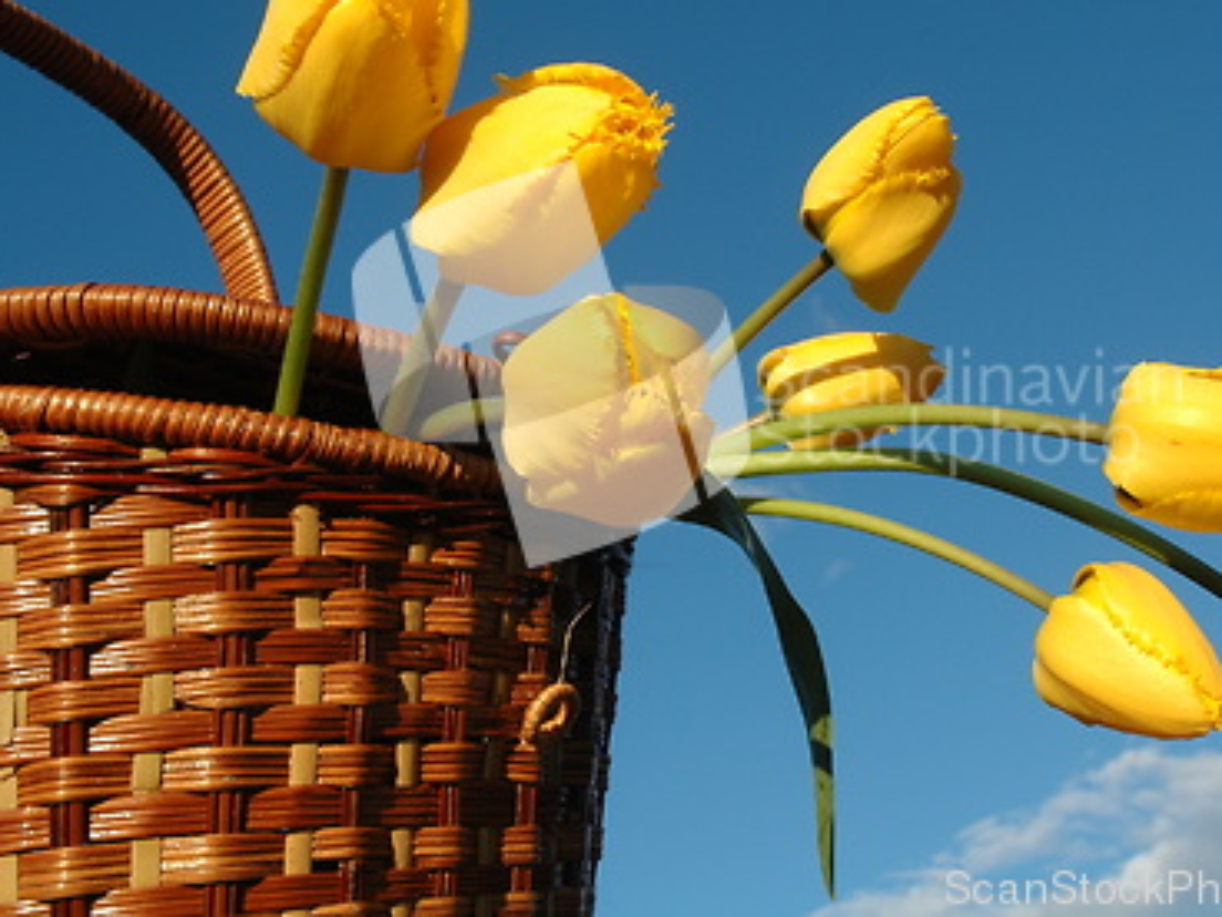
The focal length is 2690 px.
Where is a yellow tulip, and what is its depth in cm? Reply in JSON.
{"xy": [539, 177], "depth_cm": 62.7}
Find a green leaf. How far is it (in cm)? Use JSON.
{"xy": [795, 662], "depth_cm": 69.4}
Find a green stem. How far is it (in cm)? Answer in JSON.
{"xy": [1024, 493], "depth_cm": 68.8}
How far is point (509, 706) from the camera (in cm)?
68.3
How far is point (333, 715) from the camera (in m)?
0.646
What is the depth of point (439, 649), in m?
0.664
